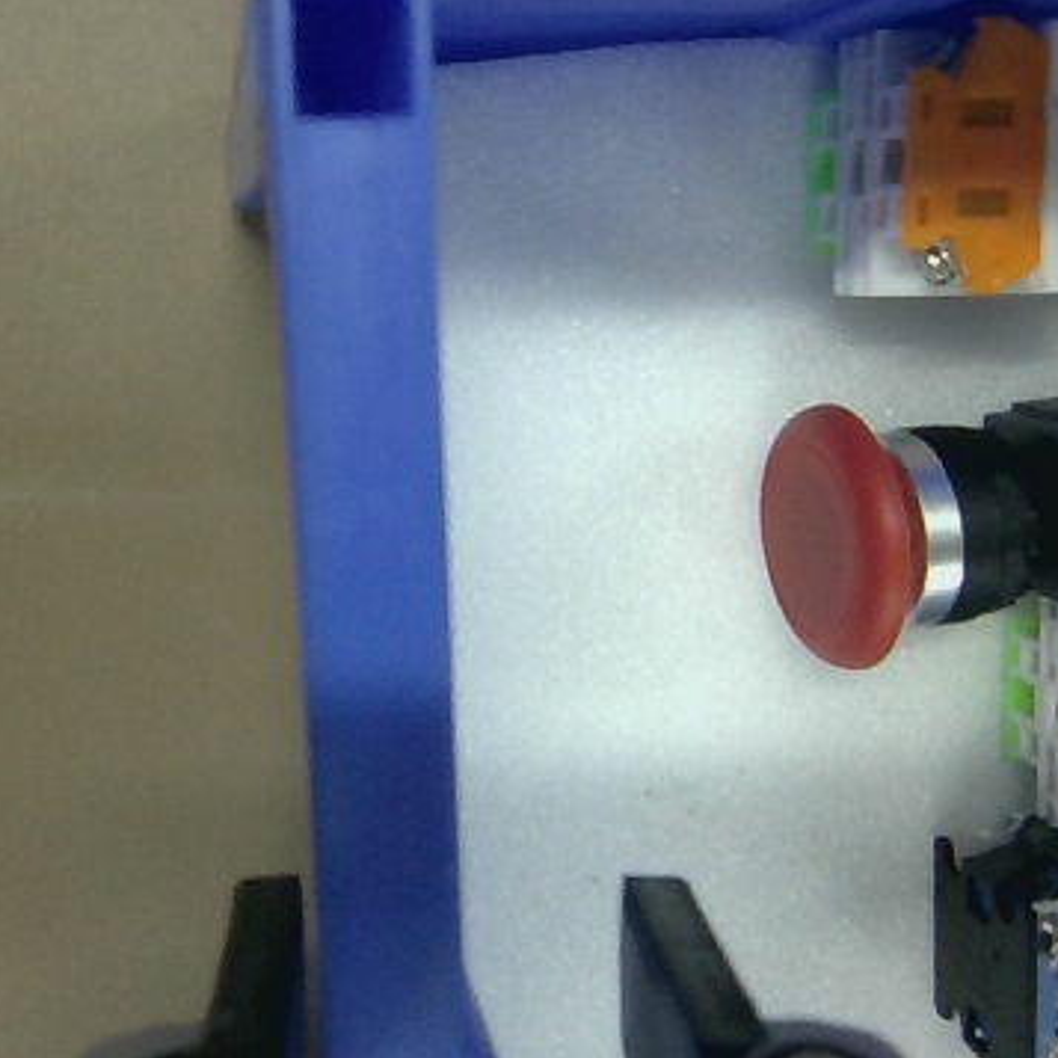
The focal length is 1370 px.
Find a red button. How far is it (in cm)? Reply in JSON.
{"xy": [840, 514], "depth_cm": 21.7}
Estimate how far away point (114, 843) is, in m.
0.24
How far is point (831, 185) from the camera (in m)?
0.23
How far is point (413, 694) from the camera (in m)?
0.11
